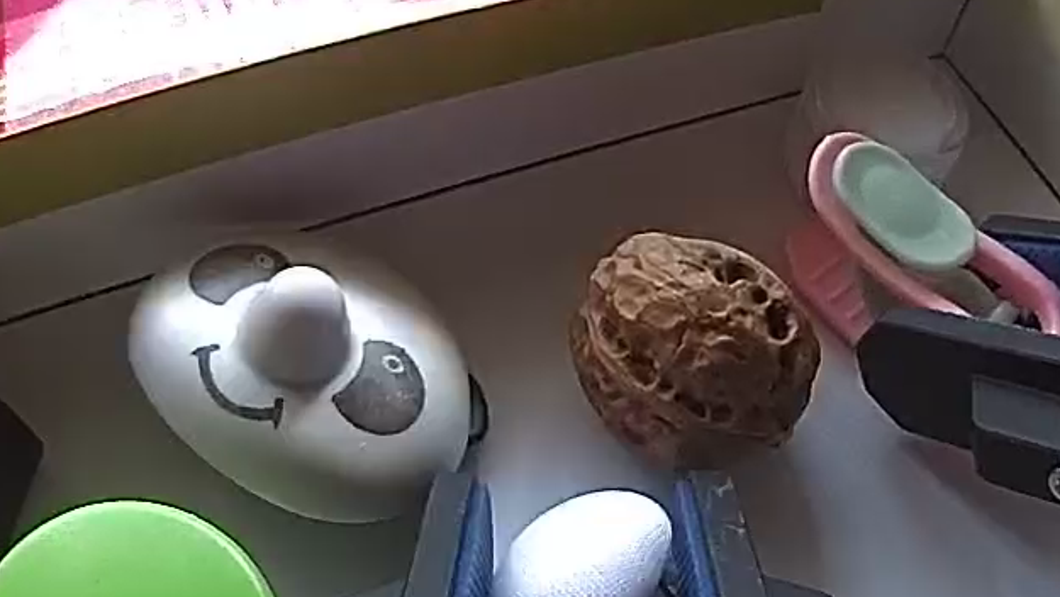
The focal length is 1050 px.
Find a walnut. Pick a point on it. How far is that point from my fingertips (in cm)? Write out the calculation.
Where the fingertips would meet: pixel (574, 511), depth ≈ 13.1 cm
Walnut: pixel (694, 353), depth ≈ 11.9 cm
Forward = object depth - fingertip depth = 11.9 - 13.1 = -1.2 cm
Right of the fingertips ≈ 1.4 cm
Down from the fingertips ≈ -2.2 cm
Straight-line distance = √(forward² + right² + down²) = √((-1.2)² + 1.4² + (-2.2)²) = 2.9 cm
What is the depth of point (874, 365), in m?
0.135
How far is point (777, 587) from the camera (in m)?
0.097
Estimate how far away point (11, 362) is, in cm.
13.3
